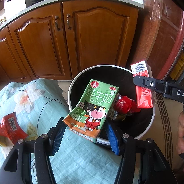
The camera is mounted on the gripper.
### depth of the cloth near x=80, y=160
Maybe 11.7 centimeters.

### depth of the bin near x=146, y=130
Maybe 14.7 centimeters.

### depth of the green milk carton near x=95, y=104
Maybe 11.0 centimeters.

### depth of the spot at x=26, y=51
Maybe 50.2 centimeters.

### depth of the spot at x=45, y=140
Maybe 6.2 centimeters.

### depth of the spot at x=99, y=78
Maybe 24.2 centimeters.

